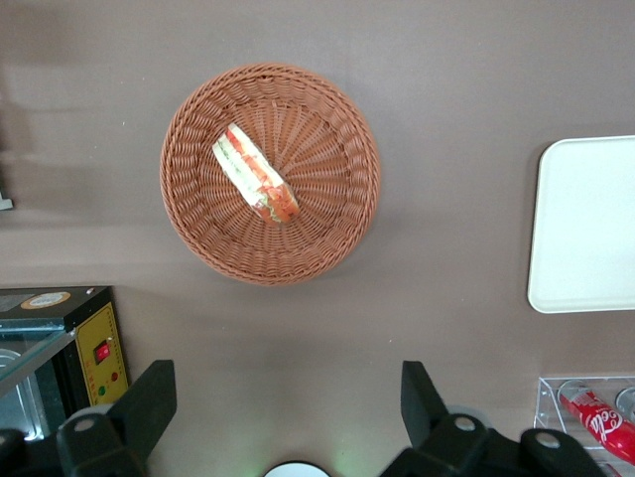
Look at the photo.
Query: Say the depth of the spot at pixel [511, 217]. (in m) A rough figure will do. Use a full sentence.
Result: The spot at pixel [511, 217] has a depth from the camera of 0.57 m.
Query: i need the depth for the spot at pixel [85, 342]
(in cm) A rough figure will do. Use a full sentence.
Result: The z-distance from the camera to the spot at pixel [85, 342] is 54 cm.
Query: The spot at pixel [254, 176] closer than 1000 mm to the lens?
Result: Yes.
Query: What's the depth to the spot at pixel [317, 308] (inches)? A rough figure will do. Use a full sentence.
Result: Relative to the camera, the spot at pixel [317, 308] sits at a depth of 24 in.
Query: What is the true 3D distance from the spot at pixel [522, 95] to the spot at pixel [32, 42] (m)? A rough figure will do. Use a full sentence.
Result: distance from the spot at pixel [522, 95] to the spot at pixel [32, 42] is roughly 0.68 m
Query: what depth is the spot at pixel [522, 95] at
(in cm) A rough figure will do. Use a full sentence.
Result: In camera coordinates, the spot at pixel [522, 95] has a depth of 53 cm.
